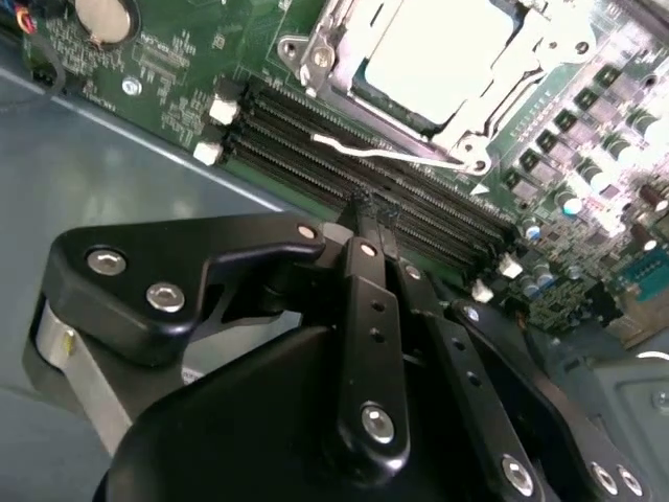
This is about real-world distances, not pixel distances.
<question>Distance between the point at (562, 84) and the point at (584, 35) please</question>
<answer>Around 18 millimeters</answer>
<question>Would you say the point at (289, 251) or the point at (208, 485) is farther from the camera?</question>
<answer>The point at (289, 251)</answer>
<question>distance from camera to the point at (562, 84)?</question>
<answer>Around 160 millimeters</answer>
<question>Say the depth of the point at (117, 302).</question>
<answer>Around 66 millimeters</answer>
<question>Judging by depth only, is the point at (270, 203) nearer to the viewer than the point at (584, 35)?</question>
<answer>No</answer>
